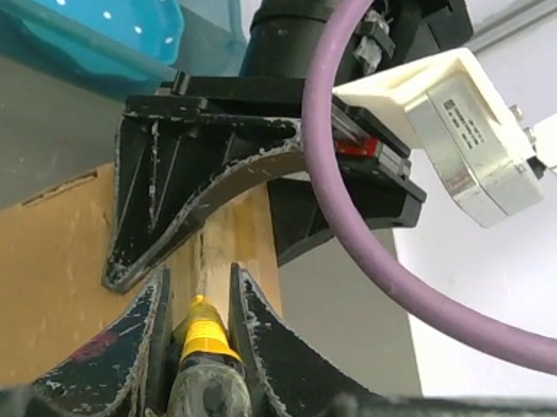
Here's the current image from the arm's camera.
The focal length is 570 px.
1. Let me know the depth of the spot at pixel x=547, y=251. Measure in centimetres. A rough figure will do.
68 centimetres
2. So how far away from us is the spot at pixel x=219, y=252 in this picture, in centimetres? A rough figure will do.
24 centimetres
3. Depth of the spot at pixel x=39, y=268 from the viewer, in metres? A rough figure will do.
0.27 metres
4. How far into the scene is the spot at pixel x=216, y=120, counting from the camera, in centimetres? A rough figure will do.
22 centimetres
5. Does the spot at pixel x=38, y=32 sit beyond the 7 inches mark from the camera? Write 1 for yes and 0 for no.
1
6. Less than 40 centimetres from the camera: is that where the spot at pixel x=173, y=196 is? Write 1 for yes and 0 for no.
1
